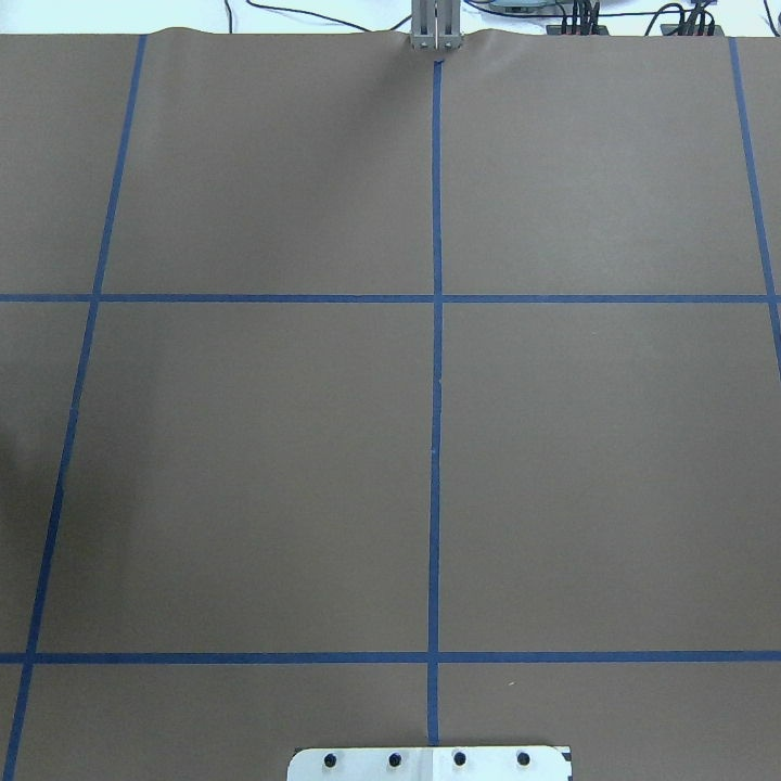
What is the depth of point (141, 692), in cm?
74.0
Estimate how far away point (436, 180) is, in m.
0.959
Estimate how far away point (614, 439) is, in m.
0.844
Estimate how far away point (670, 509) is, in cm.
81.8
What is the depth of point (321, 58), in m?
1.027
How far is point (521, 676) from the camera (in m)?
0.754
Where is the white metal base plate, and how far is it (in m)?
(436, 764), 0.710 m
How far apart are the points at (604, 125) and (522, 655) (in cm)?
67.1
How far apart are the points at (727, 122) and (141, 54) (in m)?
0.793
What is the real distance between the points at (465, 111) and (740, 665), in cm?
74.4
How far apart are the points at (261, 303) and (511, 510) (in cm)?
38.3
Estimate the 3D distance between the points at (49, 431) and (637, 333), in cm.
67.6
